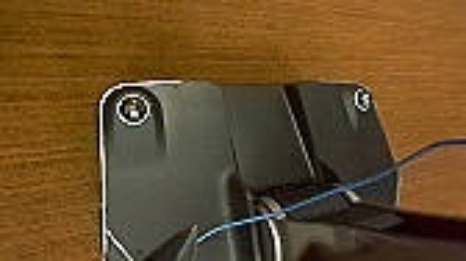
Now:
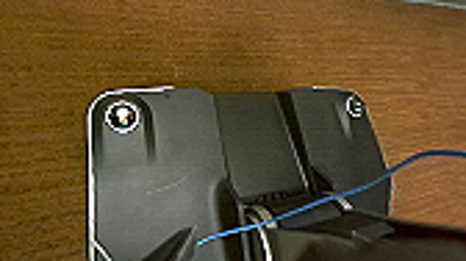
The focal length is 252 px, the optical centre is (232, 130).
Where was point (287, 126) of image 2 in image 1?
[295, 121]
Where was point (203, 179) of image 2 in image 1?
[213, 171]
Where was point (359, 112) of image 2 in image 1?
[367, 106]
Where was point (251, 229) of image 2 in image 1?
[259, 220]
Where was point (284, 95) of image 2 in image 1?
[292, 89]
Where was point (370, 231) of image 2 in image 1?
[380, 223]
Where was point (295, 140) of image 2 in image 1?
[303, 135]
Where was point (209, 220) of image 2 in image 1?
[219, 212]
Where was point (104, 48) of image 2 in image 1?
[112, 40]
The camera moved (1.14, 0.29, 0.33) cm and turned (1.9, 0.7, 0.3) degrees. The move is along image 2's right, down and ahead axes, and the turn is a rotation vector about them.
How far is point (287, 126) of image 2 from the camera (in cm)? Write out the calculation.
In image 1: (295, 121)
Lens distortion: small
Corrected for the turn = (295, 121) rotated by (-1.9, -0.7, -0.3) degrees = (292, 129)
Disparity in x = 292 - 287 = 5 px, too small to triangulate
Depth by eye ~ 59.2 cm
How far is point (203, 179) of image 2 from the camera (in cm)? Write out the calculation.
In image 1: (213, 171)
Lens distortion: small
Corrected for the turn = (213, 171) rotated by (-1.9, -0.7, -0.3) degrees = (210, 180)
Disparity in x = 210 - 203 = 7 px, too small to triangulate
Depth by eye ~ 44.9 cm
